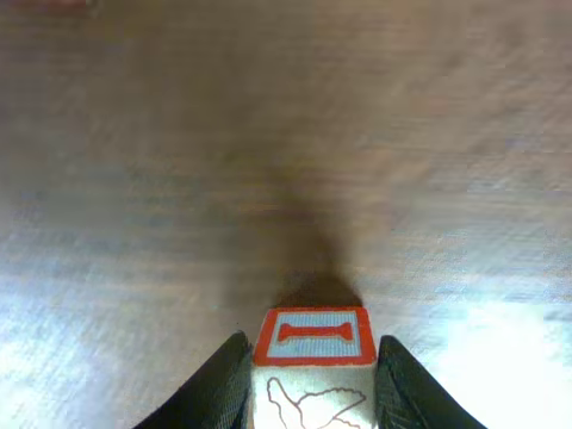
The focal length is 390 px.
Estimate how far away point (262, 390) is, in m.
0.085
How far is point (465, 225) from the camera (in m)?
0.108
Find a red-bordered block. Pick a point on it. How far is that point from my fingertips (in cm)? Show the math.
Where the fingertips would meet: at (310, 355), depth ~ 9.5 cm
Red-bordered block: at (318, 335), depth ~ 9.6 cm
Ahead = object depth - fingertip depth = 9.6 - 9.5 = 0.1 cm
Right of the fingertips ~ 0.2 cm
Down from the fingertips ~ -0.5 cm
Straight-line distance = sqrt(ahead**2 + right**2 + down**2) = sqrt(0.1**2 + 0.2**2 + (-0.5)**2) = 0.5 cm
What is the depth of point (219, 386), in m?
0.067
